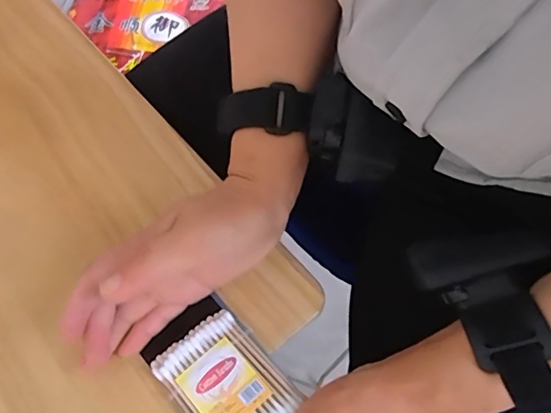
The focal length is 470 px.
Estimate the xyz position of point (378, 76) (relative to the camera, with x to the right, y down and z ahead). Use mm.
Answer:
(45, -57, 220)

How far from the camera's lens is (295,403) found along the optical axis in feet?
0.88

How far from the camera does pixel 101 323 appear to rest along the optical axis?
263 millimetres

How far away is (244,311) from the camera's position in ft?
0.99

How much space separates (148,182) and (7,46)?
20.1 centimetres

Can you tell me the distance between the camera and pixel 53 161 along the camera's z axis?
1.150ft

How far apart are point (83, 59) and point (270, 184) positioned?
24.5 centimetres

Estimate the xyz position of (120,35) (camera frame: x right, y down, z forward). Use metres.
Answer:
(-0.377, -0.415, 1.132)

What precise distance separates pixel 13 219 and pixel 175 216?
16.1 centimetres

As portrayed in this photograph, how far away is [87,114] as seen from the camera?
1.226ft

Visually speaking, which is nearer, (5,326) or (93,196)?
(5,326)

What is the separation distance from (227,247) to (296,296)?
0.09 metres

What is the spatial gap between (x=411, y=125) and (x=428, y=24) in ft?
0.14

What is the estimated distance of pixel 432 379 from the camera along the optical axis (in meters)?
0.25

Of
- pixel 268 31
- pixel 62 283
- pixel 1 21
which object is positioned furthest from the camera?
pixel 1 21

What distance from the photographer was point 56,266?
0.31m

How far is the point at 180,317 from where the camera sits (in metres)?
0.29

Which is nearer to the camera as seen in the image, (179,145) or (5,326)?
(5,326)

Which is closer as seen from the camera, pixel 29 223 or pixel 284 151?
pixel 284 151

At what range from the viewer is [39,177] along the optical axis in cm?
34.3

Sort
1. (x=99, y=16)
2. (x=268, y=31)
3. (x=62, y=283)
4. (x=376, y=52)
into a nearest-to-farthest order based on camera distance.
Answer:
(x=376, y=52) < (x=268, y=31) < (x=62, y=283) < (x=99, y=16)

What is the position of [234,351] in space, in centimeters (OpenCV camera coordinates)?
(-2.5, 8.7, 27.8)

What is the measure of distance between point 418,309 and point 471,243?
8.9cm
